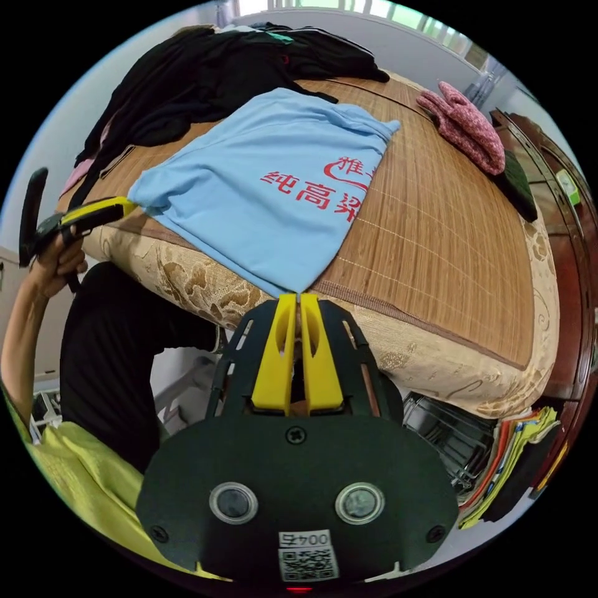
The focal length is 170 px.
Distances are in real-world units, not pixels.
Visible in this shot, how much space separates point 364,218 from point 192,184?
30.0 cm

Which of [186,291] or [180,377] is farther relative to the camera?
[180,377]

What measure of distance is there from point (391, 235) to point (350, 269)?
99 mm

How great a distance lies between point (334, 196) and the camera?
229mm

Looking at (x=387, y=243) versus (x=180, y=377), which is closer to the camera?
(x=387, y=243)

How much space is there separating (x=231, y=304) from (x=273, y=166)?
0.777 ft

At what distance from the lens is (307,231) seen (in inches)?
8.75

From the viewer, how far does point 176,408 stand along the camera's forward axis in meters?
0.770

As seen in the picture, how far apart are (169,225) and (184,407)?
1.069 metres

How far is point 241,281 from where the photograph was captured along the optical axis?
0.738ft

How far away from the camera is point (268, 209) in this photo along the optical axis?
0.223 metres

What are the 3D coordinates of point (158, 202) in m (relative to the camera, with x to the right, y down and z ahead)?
(-0.247, -0.174, 0.210)

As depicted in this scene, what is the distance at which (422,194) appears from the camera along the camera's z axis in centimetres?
26.2

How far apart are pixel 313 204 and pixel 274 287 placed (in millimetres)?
132

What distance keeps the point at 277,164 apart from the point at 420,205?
0.276m

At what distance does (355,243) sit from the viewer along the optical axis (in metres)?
0.242

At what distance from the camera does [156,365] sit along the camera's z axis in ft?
2.669

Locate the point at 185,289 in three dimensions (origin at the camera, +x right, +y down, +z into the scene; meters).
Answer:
(-0.184, -0.020, 0.243)

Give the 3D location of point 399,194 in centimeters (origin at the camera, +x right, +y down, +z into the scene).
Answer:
(19.0, -20.7, 26.0)

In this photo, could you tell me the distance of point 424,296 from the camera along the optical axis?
0.232m

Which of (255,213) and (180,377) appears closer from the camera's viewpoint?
(255,213)
